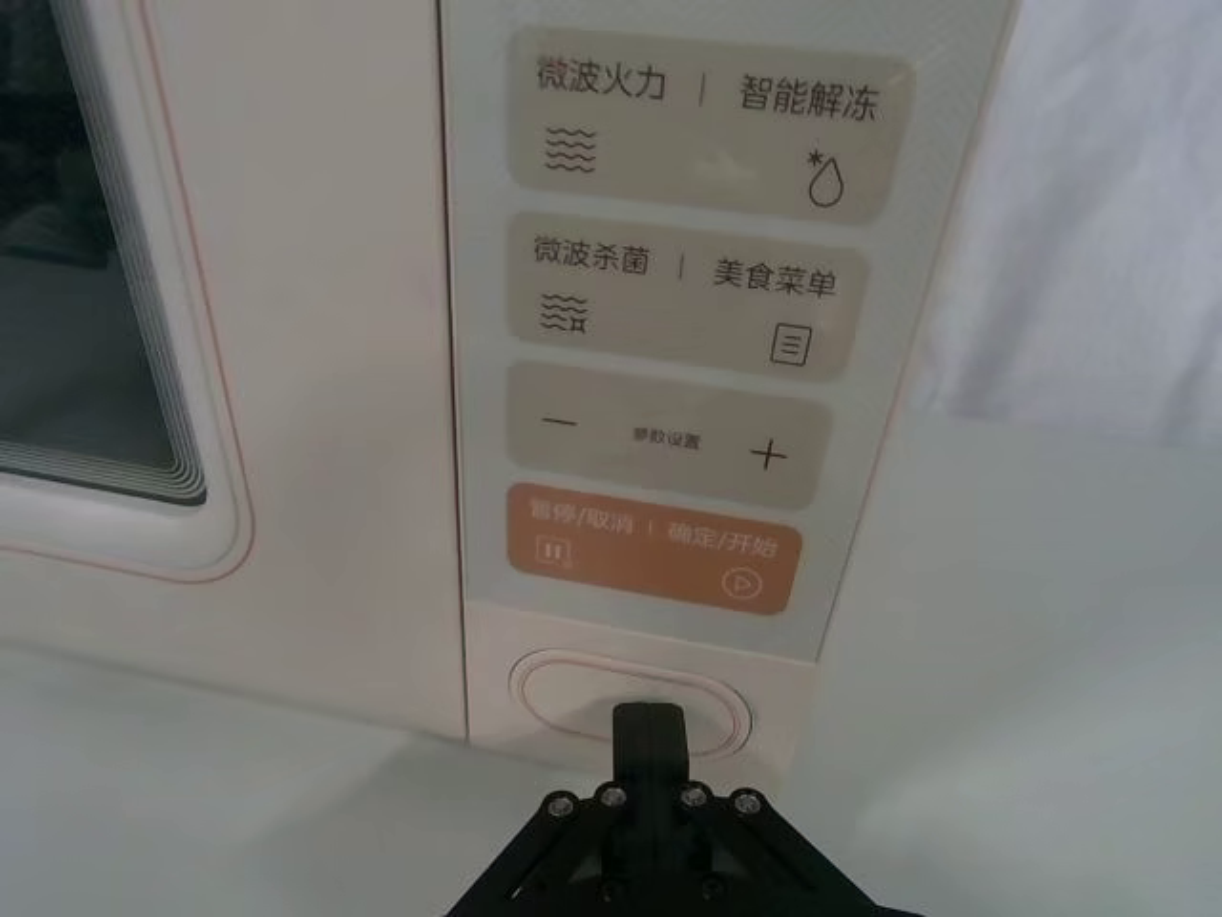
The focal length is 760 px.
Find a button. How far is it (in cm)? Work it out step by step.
Location: (722, 444)
Edges: (508, 413), (822, 458)
Size in the image = √((822 - 508)² + (458 - 413)²) = 317 px
True size ≈ 5.9 cm
Depth = focal length × true size / size in the image = 760 × 5.9 / 317 = 14.1 cm
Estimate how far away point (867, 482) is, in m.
0.137
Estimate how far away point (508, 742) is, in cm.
19.6
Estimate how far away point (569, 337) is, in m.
0.133
